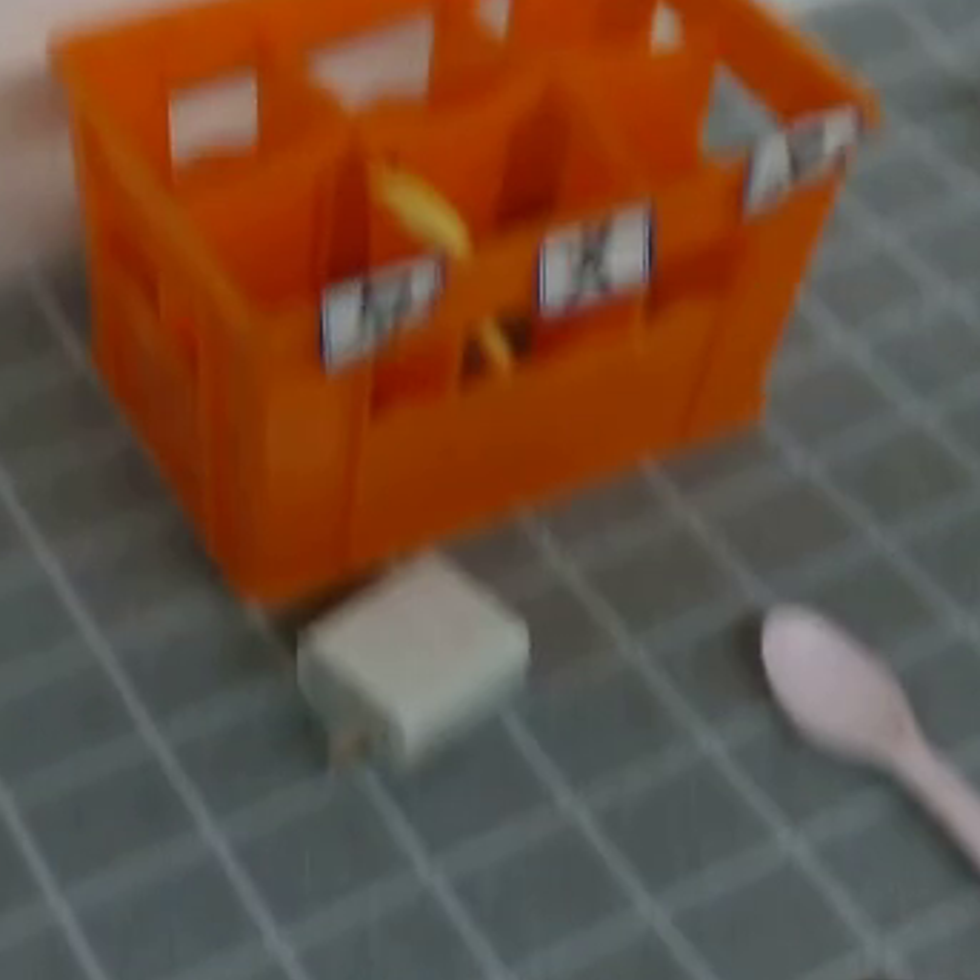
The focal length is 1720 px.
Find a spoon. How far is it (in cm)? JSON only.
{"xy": [841, 692], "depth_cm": 52.2}
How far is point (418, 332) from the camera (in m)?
0.46
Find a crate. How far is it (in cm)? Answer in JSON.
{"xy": [327, 418], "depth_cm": 47.9}
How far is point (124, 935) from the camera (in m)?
0.48
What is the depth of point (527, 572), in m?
0.56
